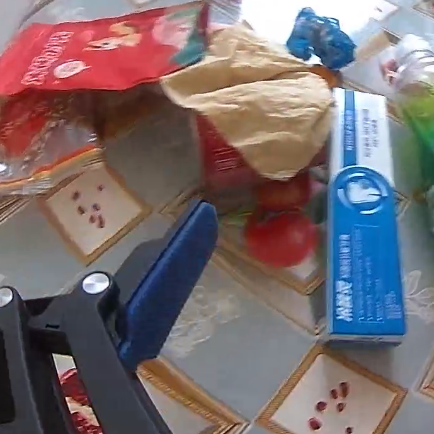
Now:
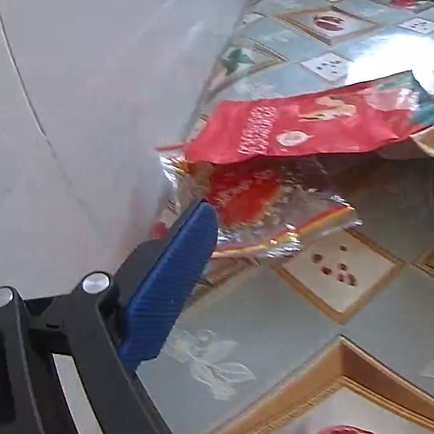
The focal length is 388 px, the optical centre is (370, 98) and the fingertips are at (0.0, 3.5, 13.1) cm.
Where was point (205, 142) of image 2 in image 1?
out of view
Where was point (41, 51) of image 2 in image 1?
out of view
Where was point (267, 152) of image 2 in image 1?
[42, 83]
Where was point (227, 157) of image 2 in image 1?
[11, 88]
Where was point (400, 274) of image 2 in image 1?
[145, 221]
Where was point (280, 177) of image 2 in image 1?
[51, 111]
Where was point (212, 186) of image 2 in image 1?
[3, 117]
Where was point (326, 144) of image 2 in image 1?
[94, 78]
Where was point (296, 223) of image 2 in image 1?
[54, 160]
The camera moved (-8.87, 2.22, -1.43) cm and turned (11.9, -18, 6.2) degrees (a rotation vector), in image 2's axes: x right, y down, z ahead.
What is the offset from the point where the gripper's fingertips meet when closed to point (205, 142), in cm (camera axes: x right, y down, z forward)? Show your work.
Same point in image 1: out of view, so can't triangulate
Depth by eye ~ 30.1 cm
Right of the camera ~ -13.8 cm
Down from the camera ~ 3.7 cm
From the fingertips = (right, down, depth) - fingertips = (-13.8, 3.7, 30.1) - (0.0, 3.5, 13.1) = (-13.8, 0.2, 17.0) cm
Between the fingers? no
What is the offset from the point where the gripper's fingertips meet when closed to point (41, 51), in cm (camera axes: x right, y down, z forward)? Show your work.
Same point in image 1: out of view, so can't triangulate
Depth by eye ~ 16.4 cm
Right of the camera ~ -19.2 cm
Down from the camera ~ -2.7 cm
From the fingertips = (right, down, depth) - fingertips = (-19.2, -2.7, 16.4) - (0.0, 3.5, 13.1) = (-19.2, -6.2, 3.3) cm
Between the fingers? no
